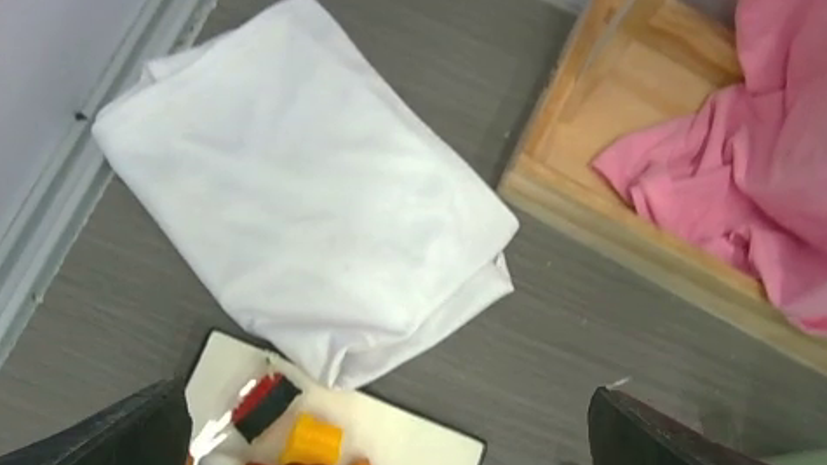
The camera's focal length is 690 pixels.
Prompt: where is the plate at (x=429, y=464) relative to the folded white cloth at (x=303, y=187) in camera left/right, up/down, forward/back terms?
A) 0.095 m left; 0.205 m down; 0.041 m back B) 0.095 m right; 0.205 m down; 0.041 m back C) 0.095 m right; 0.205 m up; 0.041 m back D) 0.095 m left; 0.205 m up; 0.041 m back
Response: B)

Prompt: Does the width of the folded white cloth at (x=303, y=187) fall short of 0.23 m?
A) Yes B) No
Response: B)

